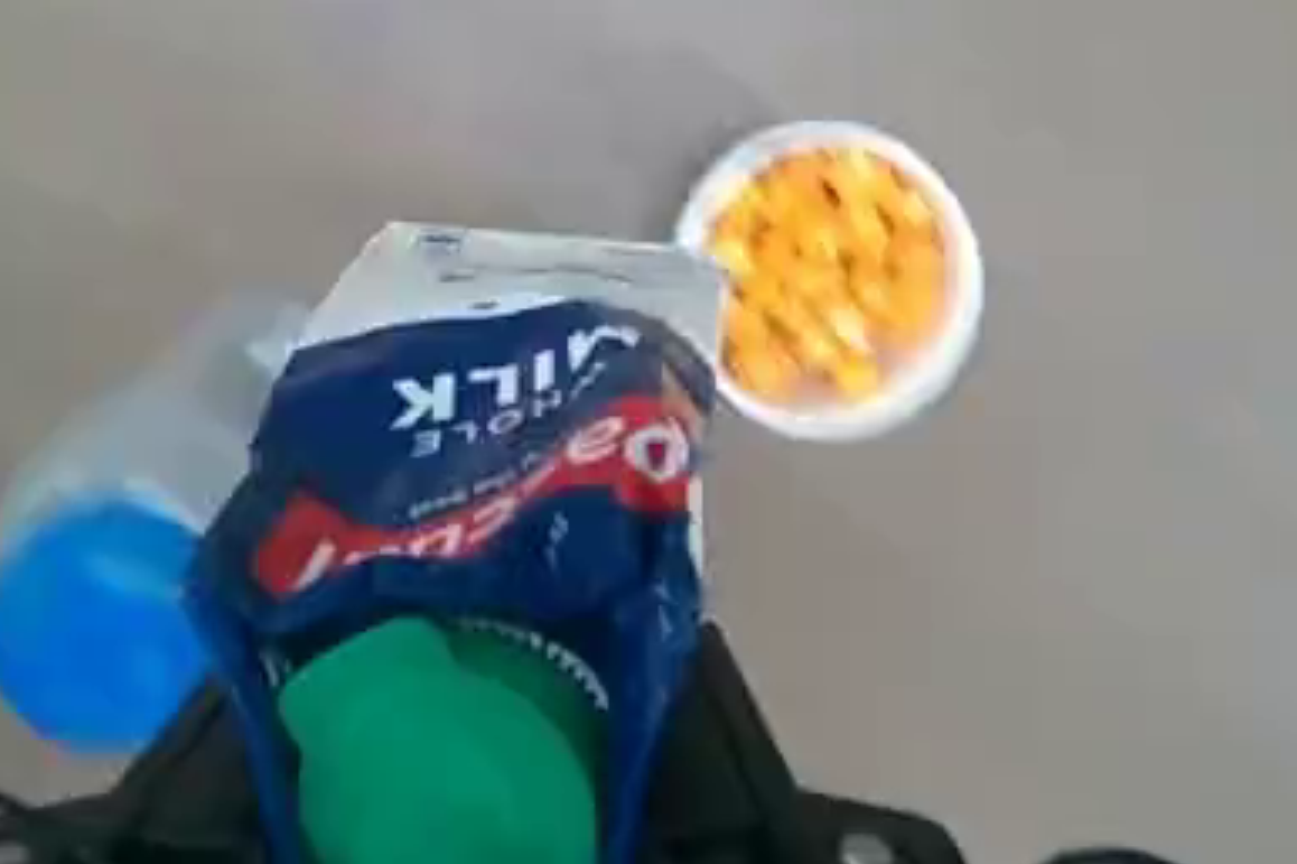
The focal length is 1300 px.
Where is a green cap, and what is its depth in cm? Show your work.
Location: (445, 798)
Edges: (300, 793), (596, 793)
Span in pixels = 596 - 300 = 296 px
Actual span ≈ 2.5 cm
Distance from the camera = focal length * actual span / span in pixels = 1300 * 2.5 / 296 = 11.0 cm
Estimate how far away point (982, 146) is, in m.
0.557
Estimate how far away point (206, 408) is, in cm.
41.9
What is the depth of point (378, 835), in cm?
10.7
